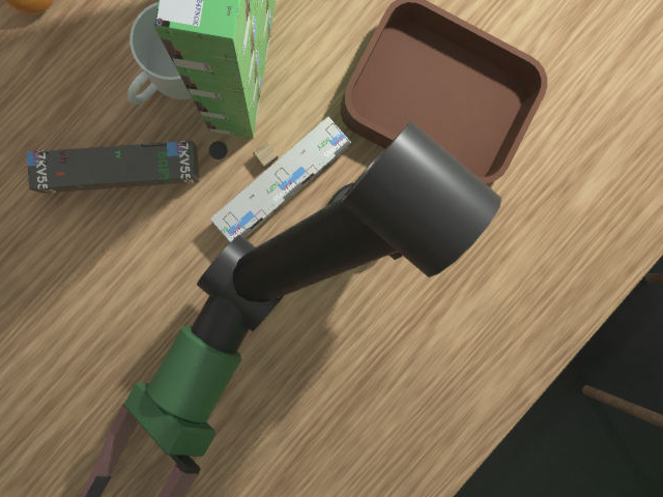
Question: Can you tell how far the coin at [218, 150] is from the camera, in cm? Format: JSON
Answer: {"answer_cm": 68.7}

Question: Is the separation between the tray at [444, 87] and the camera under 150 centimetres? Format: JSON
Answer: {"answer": true}

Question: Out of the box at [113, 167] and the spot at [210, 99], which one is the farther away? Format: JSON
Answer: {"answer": "box at [113, 167]"}

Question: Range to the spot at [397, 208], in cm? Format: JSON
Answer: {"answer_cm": 33.6}

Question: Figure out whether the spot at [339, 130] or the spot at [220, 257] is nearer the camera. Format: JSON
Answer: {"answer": "spot at [220, 257]"}

